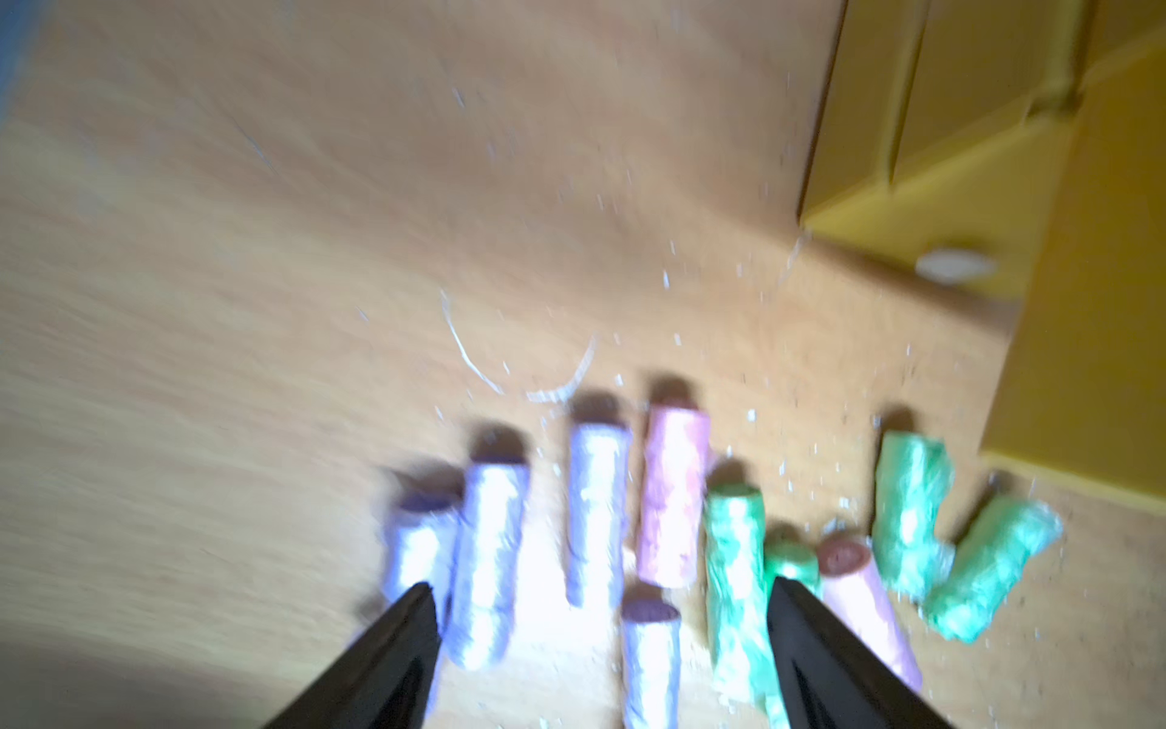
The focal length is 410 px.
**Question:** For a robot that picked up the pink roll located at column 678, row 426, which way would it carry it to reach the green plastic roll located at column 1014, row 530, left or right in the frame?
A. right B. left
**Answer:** A

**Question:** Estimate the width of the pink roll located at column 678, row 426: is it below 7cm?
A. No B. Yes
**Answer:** B

